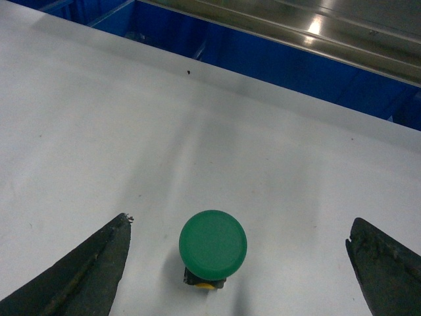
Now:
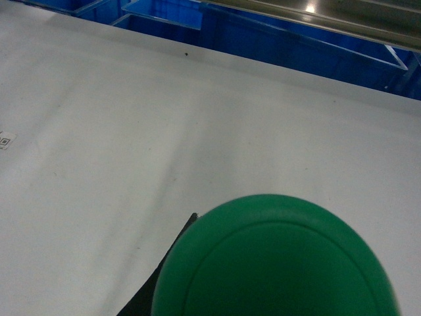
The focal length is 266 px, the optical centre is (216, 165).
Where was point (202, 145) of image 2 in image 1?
[200, 192]
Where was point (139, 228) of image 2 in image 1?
[122, 300]
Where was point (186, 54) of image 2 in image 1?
[188, 72]
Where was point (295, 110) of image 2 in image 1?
[307, 149]
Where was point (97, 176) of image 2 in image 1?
[78, 230]
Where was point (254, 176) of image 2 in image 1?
[255, 233]
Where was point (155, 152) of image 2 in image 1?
[146, 200]
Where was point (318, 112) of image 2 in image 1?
[332, 151]
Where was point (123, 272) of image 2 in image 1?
out of view
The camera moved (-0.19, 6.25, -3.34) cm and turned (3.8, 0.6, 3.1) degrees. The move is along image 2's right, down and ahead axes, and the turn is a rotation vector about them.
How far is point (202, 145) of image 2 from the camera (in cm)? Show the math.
Match in image 1: (200, 192)
Lens distortion: small
With the camera's turn undone = (200, 192) rotated by (-3.8, -0.6, -3.1) degrees = (199, 211)
Disparity in y = 211 − 145 = 66 px
Pixels from centre = 211 − 165 = 46 px
Depth = (focal length × move down − pixels from centre × move ahead) ÷ disparity = (266 × 6.25 − 46 × (-3.34)) ÷ 66 = (1662.5 − (-153.64)) ÷ 66 = 1816.14 ÷ 66 = 27.5 cm
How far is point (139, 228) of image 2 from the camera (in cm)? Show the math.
Match in image 1: (122, 300)
Lens distortion: small
With the camera's turn undone = (122, 300) rotated by (-3.8, -0.6, -3.1) degrees = (123, 329)
Disparity in y = 329 − 228 = 101 px
Pixels from centre = 329 − 165 = 164 px
Depth = (focal length × move down − pixels from centre × move ahead) ÷ disparity = (266 × 6.25 − 164 × (-3.34)) ÷ 101 = (1662.5 − (-547.76)) ÷ 101 = 2210.26 ÷ 101 = 21.9 cm
